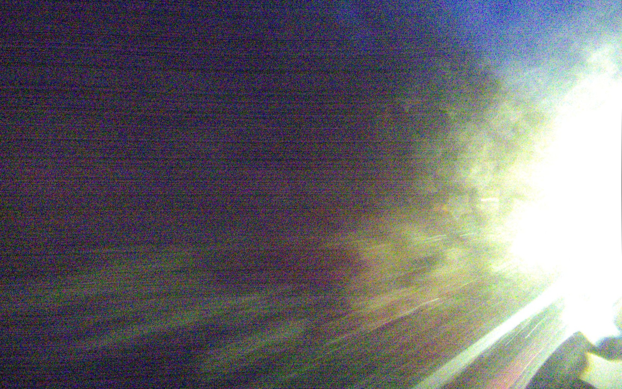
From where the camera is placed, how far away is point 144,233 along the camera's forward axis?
12.9 ft

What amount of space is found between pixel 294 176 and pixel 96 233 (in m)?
3.93

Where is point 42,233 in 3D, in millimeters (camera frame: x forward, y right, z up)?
(3465, -2849, -439)

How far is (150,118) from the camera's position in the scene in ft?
24.1

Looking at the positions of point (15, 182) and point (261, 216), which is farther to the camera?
point (261, 216)

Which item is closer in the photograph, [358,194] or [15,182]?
[15,182]

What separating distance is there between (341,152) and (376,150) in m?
1.27

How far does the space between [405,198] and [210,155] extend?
5106mm

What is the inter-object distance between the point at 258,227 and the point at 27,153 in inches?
134

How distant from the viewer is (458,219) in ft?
26.9

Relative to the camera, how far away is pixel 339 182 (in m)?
7.59

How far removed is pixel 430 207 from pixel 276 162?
434 cm

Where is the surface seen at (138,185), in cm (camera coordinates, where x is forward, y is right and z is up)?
(489, -257, 7)

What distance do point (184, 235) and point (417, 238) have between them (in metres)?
4.61

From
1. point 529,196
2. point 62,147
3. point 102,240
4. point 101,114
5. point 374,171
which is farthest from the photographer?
point 529,196

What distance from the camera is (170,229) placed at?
411cm

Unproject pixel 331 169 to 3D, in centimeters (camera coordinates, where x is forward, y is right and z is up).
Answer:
(892, 69, 57)

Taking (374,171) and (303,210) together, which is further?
(374,171)

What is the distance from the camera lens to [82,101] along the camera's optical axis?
21.7 ft

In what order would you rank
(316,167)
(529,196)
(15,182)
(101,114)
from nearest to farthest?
(15,182)
(101,114)
(316,167)
(529,196)

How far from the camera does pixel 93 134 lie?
5.71m

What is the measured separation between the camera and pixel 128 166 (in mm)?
5079

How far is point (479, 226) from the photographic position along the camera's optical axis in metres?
8.89
